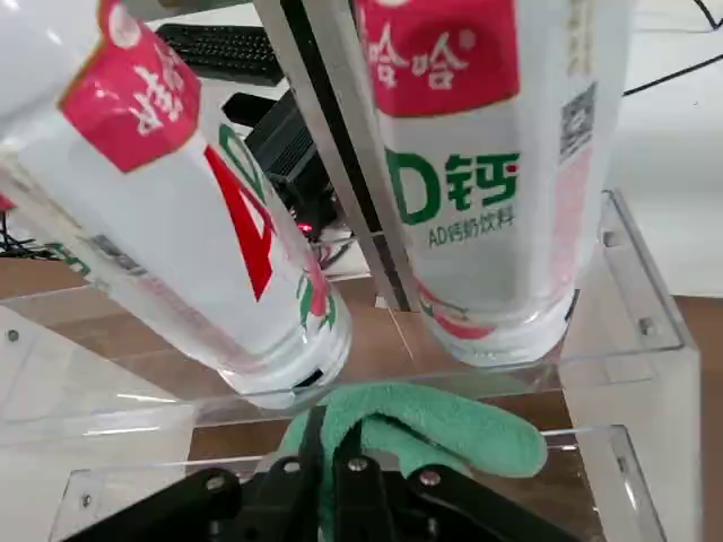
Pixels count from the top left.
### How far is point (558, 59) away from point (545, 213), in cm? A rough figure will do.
4

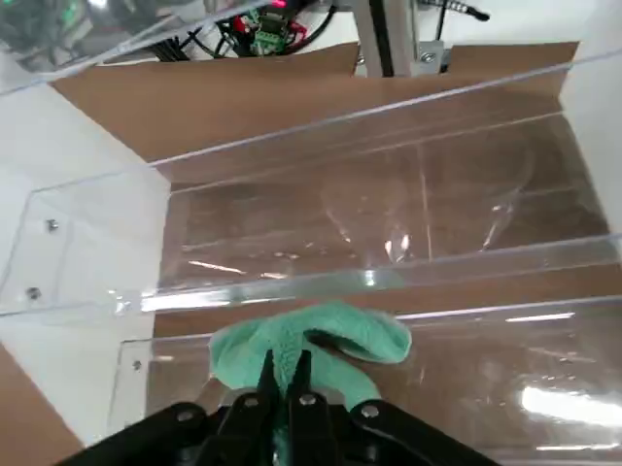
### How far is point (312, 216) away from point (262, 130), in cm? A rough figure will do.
11

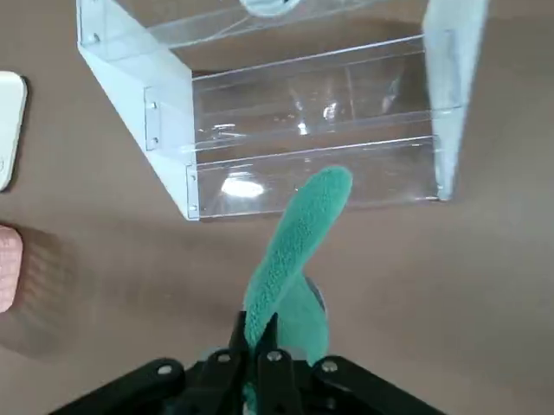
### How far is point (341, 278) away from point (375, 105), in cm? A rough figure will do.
24

